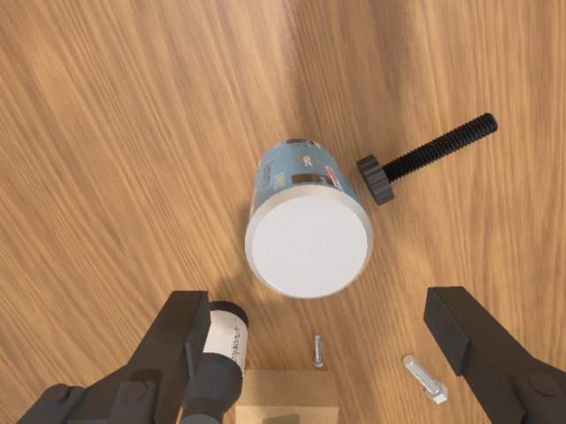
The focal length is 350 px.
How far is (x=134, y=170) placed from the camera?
0.937ft

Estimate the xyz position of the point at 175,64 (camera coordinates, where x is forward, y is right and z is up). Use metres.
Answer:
(0.255, -0.078, 0.106)

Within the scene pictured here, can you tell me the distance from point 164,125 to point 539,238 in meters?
0.337

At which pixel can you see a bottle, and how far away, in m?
[218,367], 0.267 m

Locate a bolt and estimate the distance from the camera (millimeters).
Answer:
[421, 156], 260 millimeters

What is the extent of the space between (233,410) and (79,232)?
253mm

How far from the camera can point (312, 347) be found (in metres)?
0.362

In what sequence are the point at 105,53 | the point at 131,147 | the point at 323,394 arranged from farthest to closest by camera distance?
the point at 323,394 → the point at 131,147 → the point at 105,53

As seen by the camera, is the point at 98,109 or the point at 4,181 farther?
the point at 4,181

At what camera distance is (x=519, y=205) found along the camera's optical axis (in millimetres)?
304

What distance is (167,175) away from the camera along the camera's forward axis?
0.288 metres

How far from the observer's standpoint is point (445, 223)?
309 millimetres

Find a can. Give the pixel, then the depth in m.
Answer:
[305,223], 0.172 m

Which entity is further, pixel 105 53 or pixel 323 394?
pixel 323 394

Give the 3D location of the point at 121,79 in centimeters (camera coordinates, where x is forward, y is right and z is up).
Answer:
(25.9, -11.8, 9.7)

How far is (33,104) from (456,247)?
0.365m

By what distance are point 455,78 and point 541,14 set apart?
67mm

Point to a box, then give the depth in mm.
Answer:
[287, 397], 342 mm

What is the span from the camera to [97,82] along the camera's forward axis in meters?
0.259

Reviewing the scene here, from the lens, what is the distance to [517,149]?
0.285m

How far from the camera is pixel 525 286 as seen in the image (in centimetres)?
33.8
